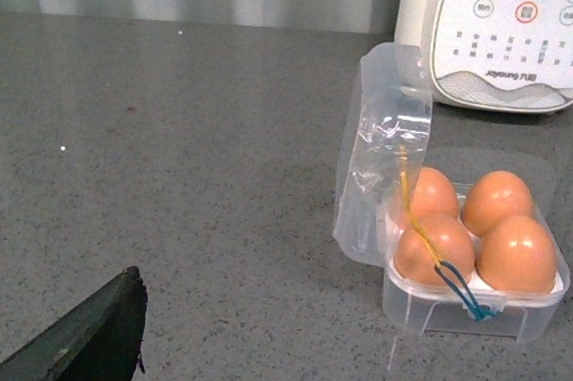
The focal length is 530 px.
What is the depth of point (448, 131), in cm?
51.3
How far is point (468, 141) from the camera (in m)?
0.497
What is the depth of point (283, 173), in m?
0.431
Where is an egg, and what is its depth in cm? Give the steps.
Location: (517, 260)
Endpoints: (479, 253), (555, 253)
Size in pixels = 555 − 479 = 76 px
Real size ≈ 3.8 cm
Distance = focal length × real size ÷ size in pixels = 530 × 3.8 ÷ 76 = 26.5 cm
